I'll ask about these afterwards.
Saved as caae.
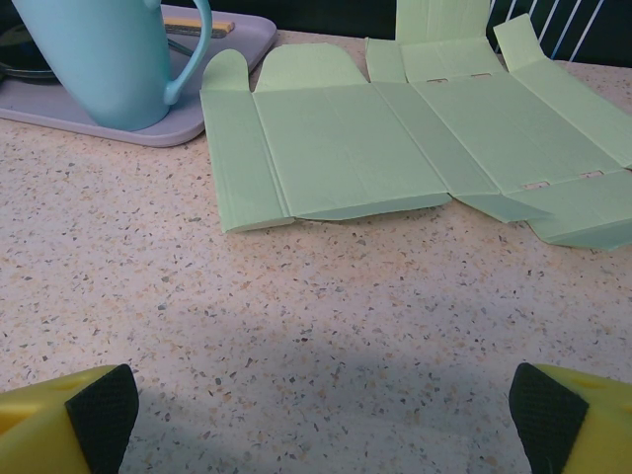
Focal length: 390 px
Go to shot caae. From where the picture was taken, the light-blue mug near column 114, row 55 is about 23.8 cm away.
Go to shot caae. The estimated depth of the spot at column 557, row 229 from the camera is 23.2 cm.
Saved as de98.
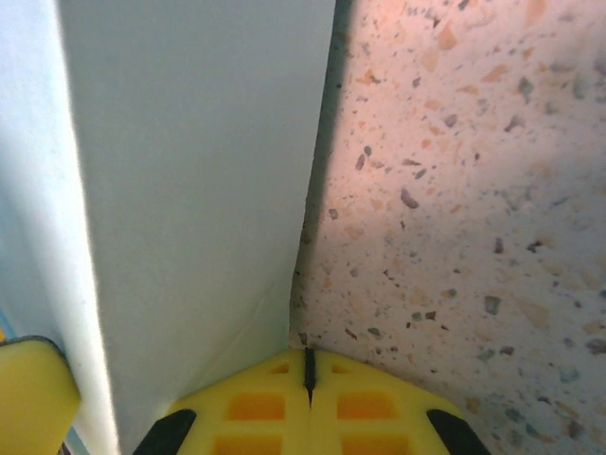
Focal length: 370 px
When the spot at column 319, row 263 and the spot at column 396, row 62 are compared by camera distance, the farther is the spot at column 319, row 263.
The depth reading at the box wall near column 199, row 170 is 5.4 cm.
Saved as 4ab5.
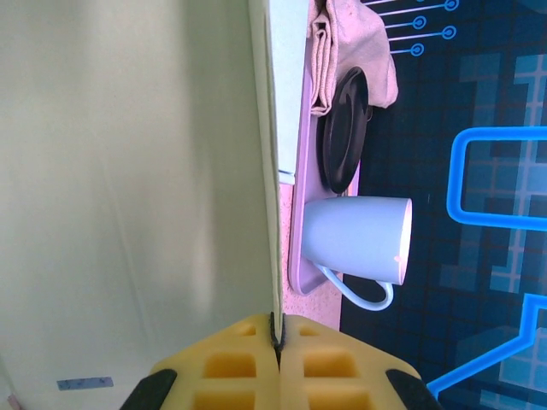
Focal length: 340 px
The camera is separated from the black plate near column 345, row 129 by 41.5 cm.
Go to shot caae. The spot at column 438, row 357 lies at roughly 18.1 cm from the camera.
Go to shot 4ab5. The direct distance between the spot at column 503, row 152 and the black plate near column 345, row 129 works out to 21.8 cm.
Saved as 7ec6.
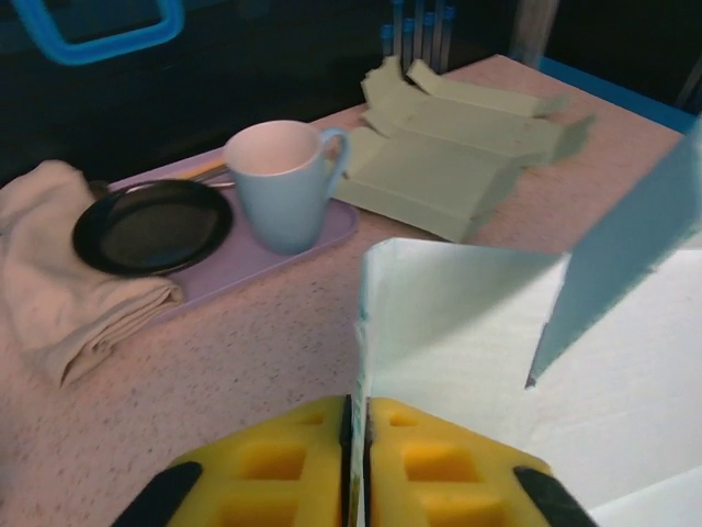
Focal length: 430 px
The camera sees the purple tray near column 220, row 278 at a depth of 39.7 cm.
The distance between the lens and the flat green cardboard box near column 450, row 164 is 49.7 cm.
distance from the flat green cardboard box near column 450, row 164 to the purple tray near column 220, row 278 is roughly 28.7 cm
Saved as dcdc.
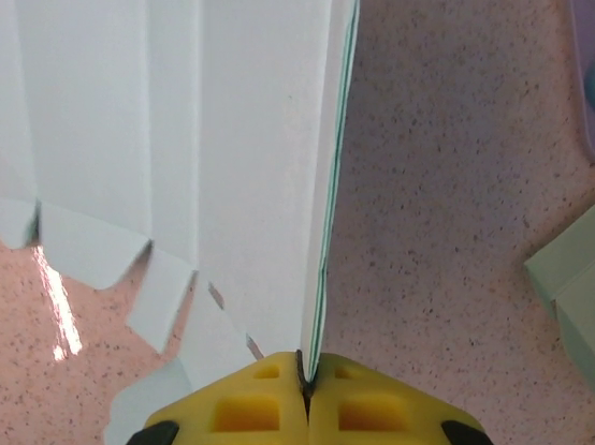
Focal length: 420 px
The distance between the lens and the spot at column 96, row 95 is 20.3 cm.
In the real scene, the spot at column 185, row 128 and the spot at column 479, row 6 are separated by 26.3 cm, point to point.
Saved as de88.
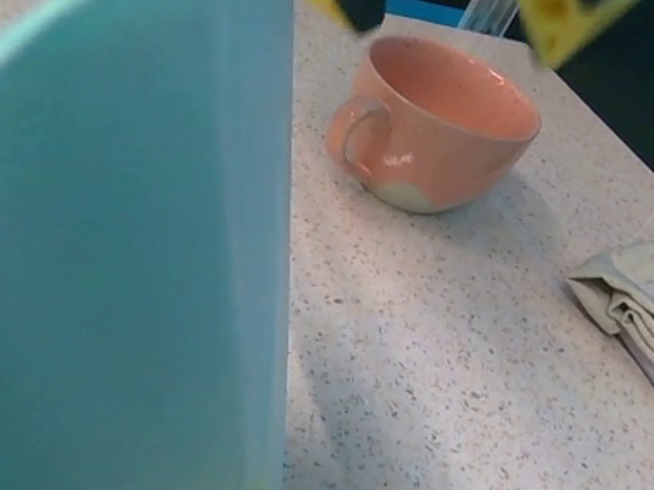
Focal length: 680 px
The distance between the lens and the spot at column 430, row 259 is 42.8 cm.
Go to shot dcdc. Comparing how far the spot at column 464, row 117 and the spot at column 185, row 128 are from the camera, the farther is the spot at column 464, row 117.
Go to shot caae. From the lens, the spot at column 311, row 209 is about 22.7 cm away.
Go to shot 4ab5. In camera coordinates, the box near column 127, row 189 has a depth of 14.8 cm.
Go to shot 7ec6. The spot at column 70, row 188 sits 42.8 cm from the camera.
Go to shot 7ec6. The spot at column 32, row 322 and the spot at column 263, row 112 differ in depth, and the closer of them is the spot at column 32, row 322.
